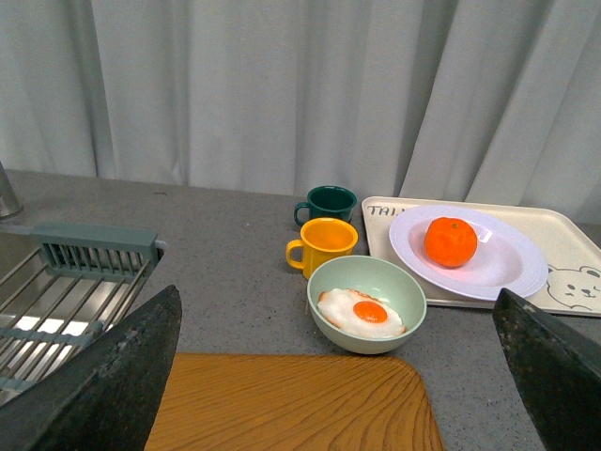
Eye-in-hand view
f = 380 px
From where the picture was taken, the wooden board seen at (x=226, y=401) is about 35 centimeters away.
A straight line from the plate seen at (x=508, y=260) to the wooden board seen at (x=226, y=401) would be 47 centimeters long.
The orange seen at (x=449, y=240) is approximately 7 centimeters in width.
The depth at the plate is 58 centimeters.
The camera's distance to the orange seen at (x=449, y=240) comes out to 53 centimeters.
